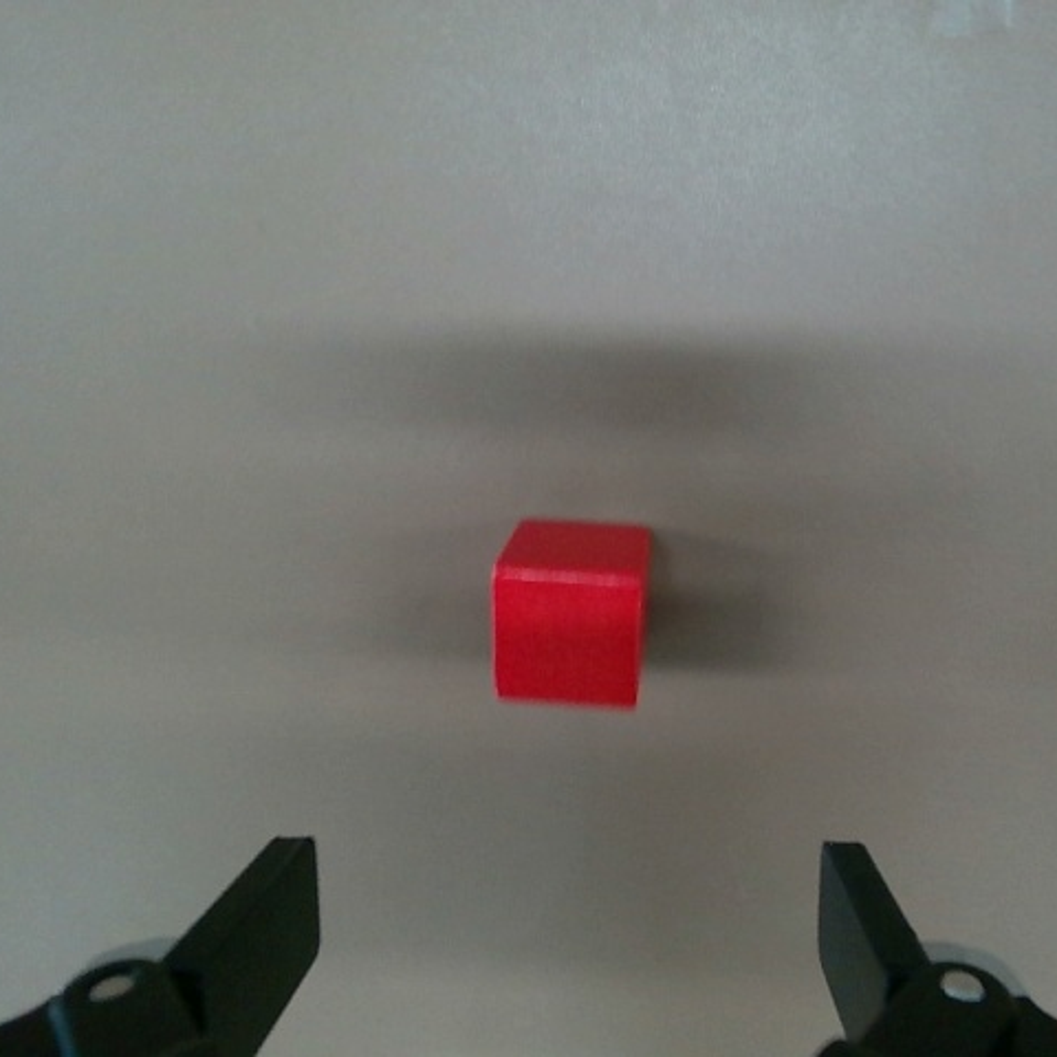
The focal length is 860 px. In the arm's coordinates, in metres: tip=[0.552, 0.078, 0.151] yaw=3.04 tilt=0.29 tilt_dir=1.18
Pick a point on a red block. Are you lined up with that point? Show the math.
Red block: at (571, 613)
Where the gripper would land: (620, 612)
Offset right in the image ≈ -0.015 m
Offset up in the image ≈ -0.001 m
Image right, in the arm's axes = (cos(yaw), sin(yaw)) = (cos(3.04), sin(3.04)) = (-0.995, 0.101)
Image up, in the arm's axes = (-sin(yaw), cos(yaw)) = (-0.101, -0.995)
Move = offset right × image right + offset up × image up = -0.015 × (-0.995, 0.101) + (-0.001) × (-0.101, -0.995) = (0.015, -0.001) m
New position = tip + move = (0.552, 0.078) + (0.015, -0.001) = (0.567, 0.077) m
Distance to move = √(0.015² + (-0.001)²) = 0.015 m
Lined up (within 0.02 m)? 0.015 < 0.02, so yes
